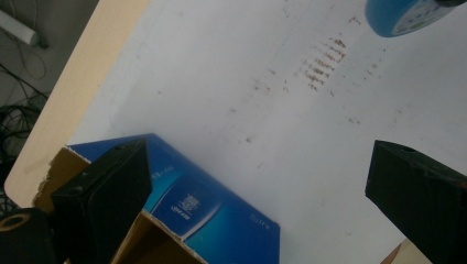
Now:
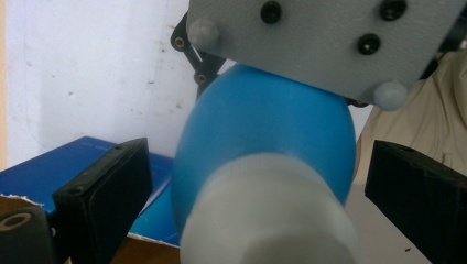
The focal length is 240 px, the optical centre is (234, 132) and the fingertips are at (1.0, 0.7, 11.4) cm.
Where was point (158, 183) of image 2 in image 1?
[210, 205]
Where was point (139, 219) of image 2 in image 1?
[194, 237]
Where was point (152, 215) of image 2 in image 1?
[206, 236]
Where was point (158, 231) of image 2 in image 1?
[213, 256]
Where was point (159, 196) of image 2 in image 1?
[211, 219]
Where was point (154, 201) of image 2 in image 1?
[208, 222]
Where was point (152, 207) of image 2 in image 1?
[206, 228]
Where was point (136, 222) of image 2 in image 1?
[192, 238]
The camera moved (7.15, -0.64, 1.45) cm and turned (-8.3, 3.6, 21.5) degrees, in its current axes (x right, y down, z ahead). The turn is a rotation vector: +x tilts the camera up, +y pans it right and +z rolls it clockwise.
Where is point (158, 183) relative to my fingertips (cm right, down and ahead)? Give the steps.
Same point in image 1: (210, 205)
Lens distortion: small
Corrected for the turn = (210, 205) rotated by (8.3, -3.6, -21.5) degrees = (217, 176)
Shift in x = 217 - 158 = 59 px
Pixels from centre = 217 - 234 = -17 px
Depth = (focal length · move right - pixels from centre · move ahead) / shift = (240 · 7.15 - (-17) · 1.45) / 59 = (1716 - (-24.65)) / 59 = 1740.65 / 59 = 29.5 cm
Right of the camera = (x - centre x) · depth / focal length = (158 - 234) · 29.5 / 240 = -9.3 cm
Down from the camera = (y - centre y) · depth / focal length = (183 - 132) · 29.5 / 240 = 6.3 cm
Offset = (right, down, depth) - fingertips = (-9.3, 6.3, 29.5) - (1.0, 0.7, 11.4) = (-10.3, 5.6, 18.1) cm
Would the fingertips close on that exact spot? no
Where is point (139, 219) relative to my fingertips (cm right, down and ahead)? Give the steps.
Same point in image 1: (194, 237)
Lens distortion: small
Corrected for the turn = (194, 237) rotated by (8.3, -3.6, -21.5) degrees = (215, 209)
Shift in x = 215 - 139 = 76 px
Pixels from centre = 215 - 234 = -19 px
Depth = (focal length · move right - pixels from centre · move ahead) / shift = (240 · 7.15 - (-19) · 1.45) / 76 = (1716 - (-27.55)) / 76 = 1743.55 / 76 = 22.9 cm
Right of the camera = (x - centre x) · depth / focal length = (139 - 234) · 22.9 / 240 = -9.1 cm
Down from the camera = (y - centre y) · depth / focal length = (219 - 132) · 22.9 / 240 = 8.3 cm
Offset = (right, down, depth) - fingertips = (-9.1, 8.3, 22.9) - (1.0, 0.7, 11.4) = (-10.1, 7.6, 11.5) cm
Would the fingertips close on that exact spot? no
